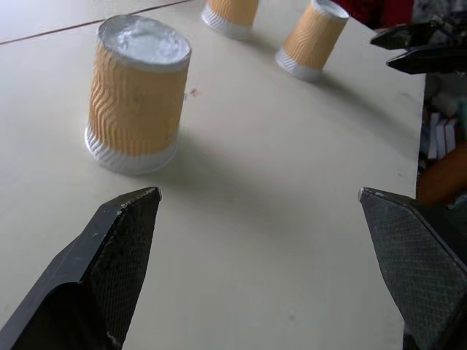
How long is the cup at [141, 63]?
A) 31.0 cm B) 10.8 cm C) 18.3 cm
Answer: B
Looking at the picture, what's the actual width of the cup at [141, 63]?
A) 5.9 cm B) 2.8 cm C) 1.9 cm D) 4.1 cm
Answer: A
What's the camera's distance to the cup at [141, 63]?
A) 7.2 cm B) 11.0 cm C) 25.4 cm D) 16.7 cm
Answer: D
